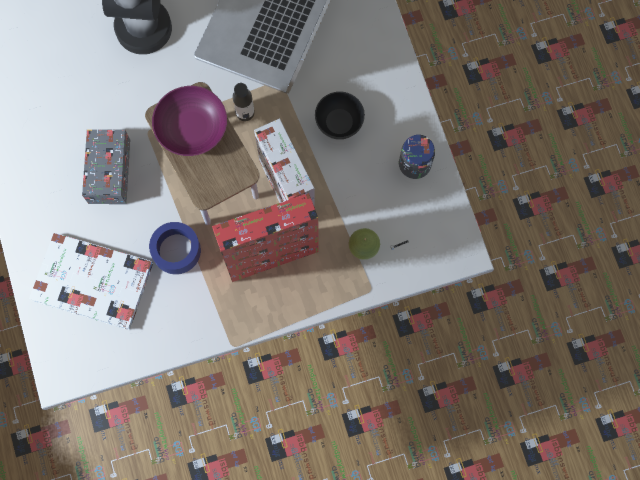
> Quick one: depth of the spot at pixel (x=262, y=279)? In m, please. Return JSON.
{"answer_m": 2.3}
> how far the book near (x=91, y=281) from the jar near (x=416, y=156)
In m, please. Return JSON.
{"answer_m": 0.8}
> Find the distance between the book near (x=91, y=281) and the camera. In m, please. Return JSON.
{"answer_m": 2.3}
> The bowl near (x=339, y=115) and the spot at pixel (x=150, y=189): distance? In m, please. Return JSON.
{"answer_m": 0.5}
